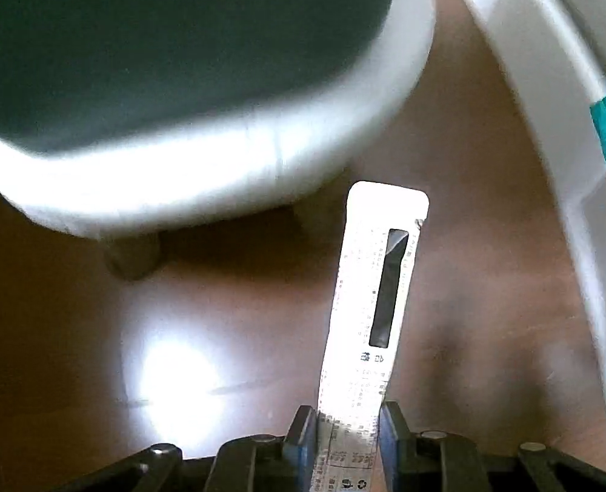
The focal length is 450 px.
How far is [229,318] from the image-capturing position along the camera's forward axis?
0.327m

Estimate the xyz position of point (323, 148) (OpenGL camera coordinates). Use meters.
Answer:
(0.008, 0.038, -0.173)

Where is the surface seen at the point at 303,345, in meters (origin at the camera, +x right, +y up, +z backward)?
(0.000, -0.071, -0.319)

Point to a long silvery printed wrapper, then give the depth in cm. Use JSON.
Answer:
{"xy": [376, 291], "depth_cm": 12.5}

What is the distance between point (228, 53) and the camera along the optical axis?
0.459 feet

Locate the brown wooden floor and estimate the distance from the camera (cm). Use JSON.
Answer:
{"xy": [48, 328], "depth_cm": 32.4}

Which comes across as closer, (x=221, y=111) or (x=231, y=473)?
(x=231, y=473)

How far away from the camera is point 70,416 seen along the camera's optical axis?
306mm

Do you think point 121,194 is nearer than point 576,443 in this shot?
Yes

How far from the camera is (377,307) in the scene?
0.412 feet

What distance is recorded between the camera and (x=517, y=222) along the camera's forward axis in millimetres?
347

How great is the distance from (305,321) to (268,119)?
7.48 inches

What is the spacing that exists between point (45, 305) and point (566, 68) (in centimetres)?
45.3

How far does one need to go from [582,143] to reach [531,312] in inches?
5.63

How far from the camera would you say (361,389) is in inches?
4.98

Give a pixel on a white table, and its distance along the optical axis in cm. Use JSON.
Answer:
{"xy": [552, 104], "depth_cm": 32.3}

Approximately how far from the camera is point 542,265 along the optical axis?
0.340 metres

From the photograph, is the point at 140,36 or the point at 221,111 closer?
the point at 140,36

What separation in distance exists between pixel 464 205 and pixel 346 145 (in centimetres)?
20.6

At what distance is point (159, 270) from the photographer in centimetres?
33.9
